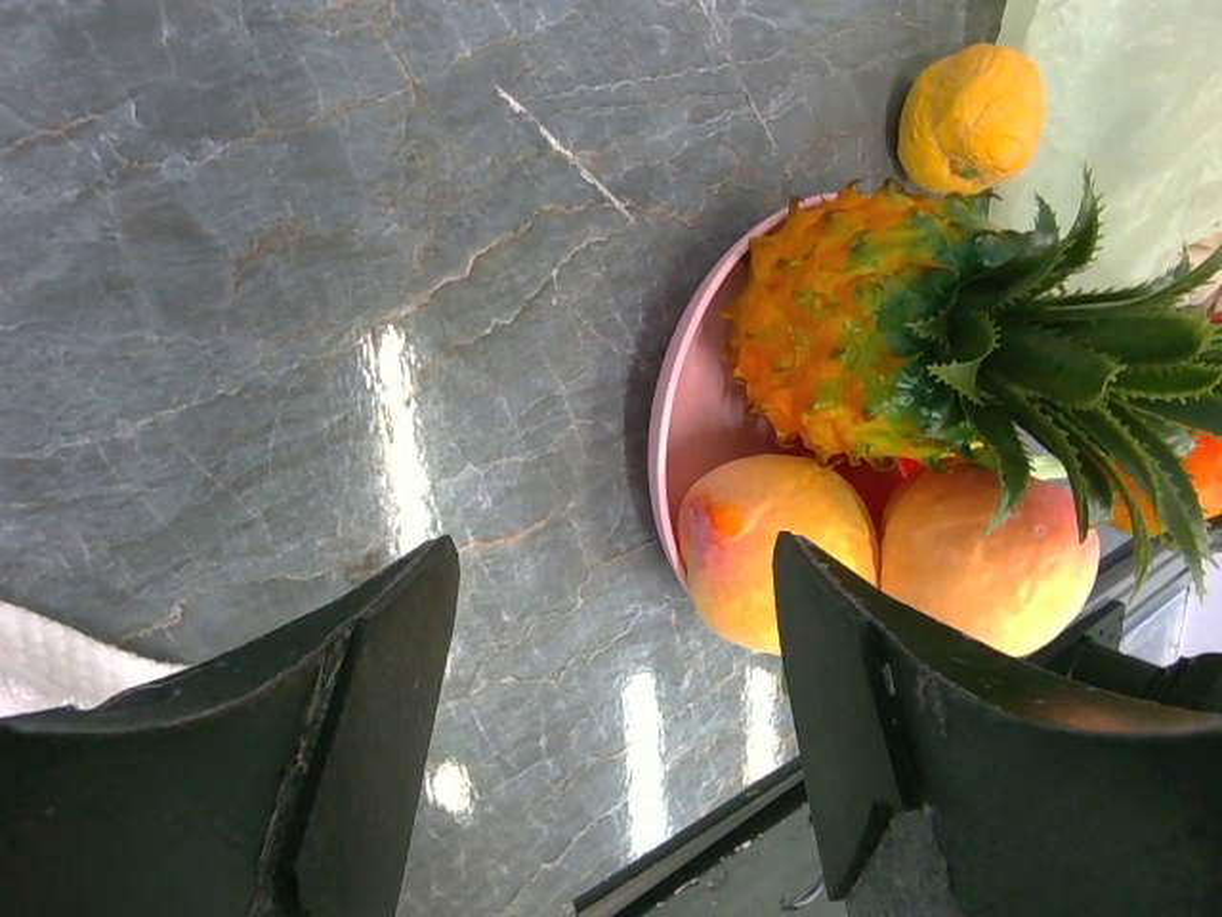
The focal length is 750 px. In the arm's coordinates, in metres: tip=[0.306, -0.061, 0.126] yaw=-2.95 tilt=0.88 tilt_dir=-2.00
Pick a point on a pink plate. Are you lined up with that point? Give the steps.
Pink plate: at (701, 428)
Going straight down, the gripper lands at: (407, 458)
Error right in the picture ≈ 0.124 m
Error up in the picture ≈ -0.002 m
Picture right, in the arm's axes = (cos(yaw), sin(yaw)) = (cos(-2.95), sin(-2.95)) = (-0.982, -0.190)
Picture up, in the arm's axes = (-sin(yaw), cos(yaw)) = (0.190, -0.982)
Move = error right × picture right + error up × picture up = 0.124 × (-0.982, -0.190) + (-0.002) × (0.190, -0.982) = (-0.122, -0.022) m
New position = tip + move = (0.306, -0.061) + (-0.122, -0.022) = (0.184, -0.083) m
Distance to move = √((-0.122)² + (-0.022)²) = 0.124 m
Lined up (within 0.02 m)? 0.124 ≥ 0.02, so no
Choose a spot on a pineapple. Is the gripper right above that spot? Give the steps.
Pineapple: at (905, 329)
Going straight down, the gripper lands at: (407, 458)
Error right in the picture ≈ 0.118 m
Error up in the picture ≈ 0.042 m
Picture right, in the arm's axes = (cos(yaw), sin(yaw)) = (cos(-2.95), sin(-2.95)) = (-0.982, -0.190)
Picture up, in the arm's axes = (-sin(yaw), cos(yaw)) = (0.190, -0.982)
Move = error right × picture right + error up × picture up = 0.118 × (-0.982, -0.190) + 0.042 × (0.190, -0.982) = (-0.108, -0.064) m
New position = tip + move = (0.306, -0.061) + (-0.108, -0.064) = (0.198, -0.125) m
Distance to move = √((-0.108)² + (-0.064)²) = 0.126 m
Lined up (within 0.02 m)? 0.126 ≥ 0.02, so no
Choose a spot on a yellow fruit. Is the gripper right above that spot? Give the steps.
Yellow fruit: at (974, 106)
Going straight down, the gripper lands at: (407, 458)
Error right in the picture ≈ 0.243 m
Error up in the picture ≈ 0.134 m
Picture right, in the arm's axes = (cos(yaw), sin(yaw)) = (cos(-2.95), sin(-2.95)) = (-0.982, -0.190)
Picture up, in the arm's axes = (-sin(yaw), cos(yaw)) = (0.190, -0.982)
Move = error right × picture right + error up × picture up = 0.243 × (-0.982, -0.190) + 0.134 × (0.190, -0.982) = (-0.213, -0.178) m
New position = tip + move = (0.306, -0.061) + (-0.213, -0.178) = (0.093, -0.239) m
Distance to move = √((-0.213)² + (-0.178)²) = 0.278 m
Lined up (within 0.02 m)? 0.278 ≥ 0.02, so no
